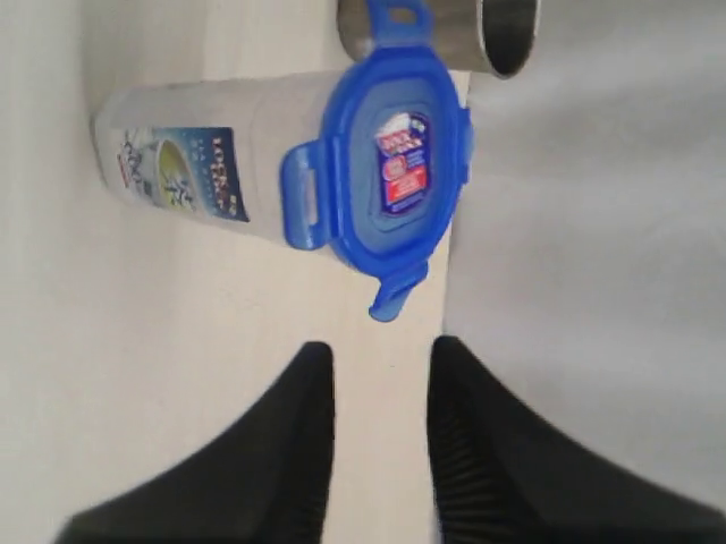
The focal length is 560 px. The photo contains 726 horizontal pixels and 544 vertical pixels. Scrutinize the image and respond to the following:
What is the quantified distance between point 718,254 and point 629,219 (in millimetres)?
74

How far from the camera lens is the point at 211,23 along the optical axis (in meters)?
0.338

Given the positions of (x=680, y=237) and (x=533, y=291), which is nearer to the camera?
(x=680, y=237)

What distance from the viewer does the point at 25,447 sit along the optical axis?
0.285 meters

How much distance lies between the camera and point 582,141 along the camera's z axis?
0.519 metres

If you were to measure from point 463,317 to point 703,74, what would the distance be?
31.5 cm

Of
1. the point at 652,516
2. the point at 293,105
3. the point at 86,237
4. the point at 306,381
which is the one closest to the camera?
the point at 652,516

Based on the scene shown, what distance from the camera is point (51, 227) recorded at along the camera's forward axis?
0.282 m

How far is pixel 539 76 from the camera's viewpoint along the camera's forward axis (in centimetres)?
54.0

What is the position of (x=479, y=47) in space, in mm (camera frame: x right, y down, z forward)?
(72, -126, 348)

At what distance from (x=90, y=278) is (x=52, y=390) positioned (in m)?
0.061

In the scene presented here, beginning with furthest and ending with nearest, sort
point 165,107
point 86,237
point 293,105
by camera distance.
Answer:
point 86,237 > point 165,107 > point 293,105

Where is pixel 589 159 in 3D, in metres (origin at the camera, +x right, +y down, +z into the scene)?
(0.209, -0.084, 0.517)

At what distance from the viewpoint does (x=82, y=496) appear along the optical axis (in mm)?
313

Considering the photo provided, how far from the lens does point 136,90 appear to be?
288mm

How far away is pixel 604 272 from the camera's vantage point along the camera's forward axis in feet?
1.696

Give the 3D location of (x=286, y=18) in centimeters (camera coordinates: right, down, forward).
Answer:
(-5.1, -15.8, 38.3)

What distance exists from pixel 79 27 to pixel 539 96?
40.8cm

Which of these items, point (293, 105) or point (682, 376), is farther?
point (682, 376)

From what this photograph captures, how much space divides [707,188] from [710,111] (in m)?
0.062

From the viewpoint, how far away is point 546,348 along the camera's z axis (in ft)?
1.829

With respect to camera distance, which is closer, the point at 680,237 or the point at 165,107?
the point at 165,107

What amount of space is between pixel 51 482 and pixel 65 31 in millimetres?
231
